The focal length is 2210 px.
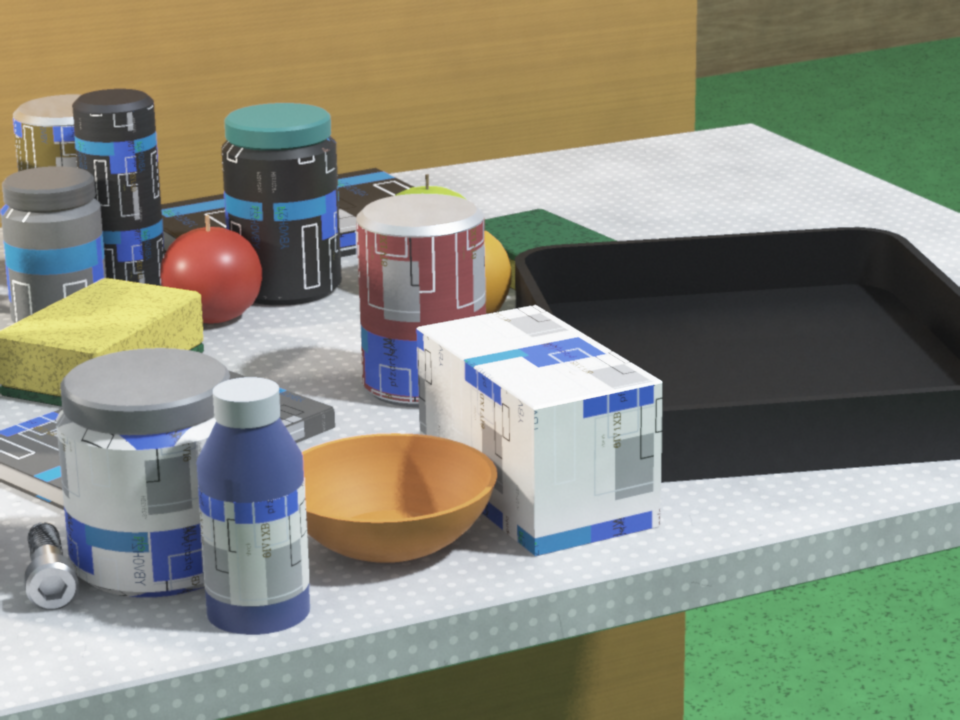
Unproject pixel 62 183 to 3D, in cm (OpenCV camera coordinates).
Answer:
(-26.2, -11.1, 138.6)

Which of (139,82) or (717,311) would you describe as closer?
(717,311)

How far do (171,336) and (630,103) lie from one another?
0.728 metres

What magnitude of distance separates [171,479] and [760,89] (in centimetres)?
475.3

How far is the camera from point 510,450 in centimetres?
109.9

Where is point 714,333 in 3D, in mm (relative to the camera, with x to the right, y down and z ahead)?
(147, -17, 1385)

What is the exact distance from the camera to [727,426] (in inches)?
46.16

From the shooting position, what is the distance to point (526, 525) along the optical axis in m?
1.098

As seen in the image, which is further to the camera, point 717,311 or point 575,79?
point 575,79

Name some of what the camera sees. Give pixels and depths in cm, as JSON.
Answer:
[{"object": "tray", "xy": [771, 344], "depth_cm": 136.5}]

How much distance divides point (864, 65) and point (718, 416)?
4.863 metres

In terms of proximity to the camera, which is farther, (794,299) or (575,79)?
(575,79)

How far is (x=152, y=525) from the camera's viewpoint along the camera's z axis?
3.417ft

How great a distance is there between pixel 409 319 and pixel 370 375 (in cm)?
5.0

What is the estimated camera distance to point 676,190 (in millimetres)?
1693

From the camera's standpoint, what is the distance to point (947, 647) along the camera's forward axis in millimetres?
2844

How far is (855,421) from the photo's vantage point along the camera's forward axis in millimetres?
1183

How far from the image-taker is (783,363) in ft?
4.375
